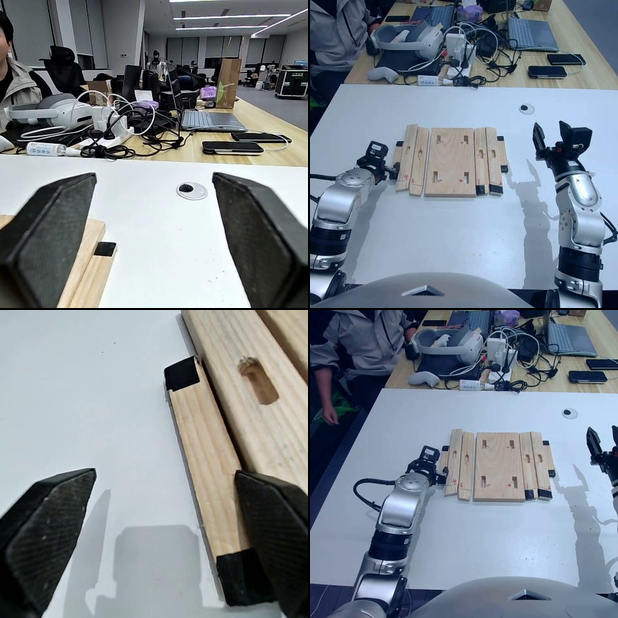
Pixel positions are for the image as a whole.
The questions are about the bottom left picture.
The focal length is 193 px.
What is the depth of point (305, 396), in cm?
9.7
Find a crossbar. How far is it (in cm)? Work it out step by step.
Position in the image: (202, 439)
Edge pixels: (185, 359), (249, 604)
Span in pixels = √((249 − 185)² + (604 − 359)²) = 253 px
Real span ≈ 13.9 cm
Distance from the camera = focal length × real span ÷ span in pixels = 193 × 13.9 ÷ 253 = 10.6 cm
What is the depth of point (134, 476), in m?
0.123
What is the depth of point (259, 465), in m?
0.092
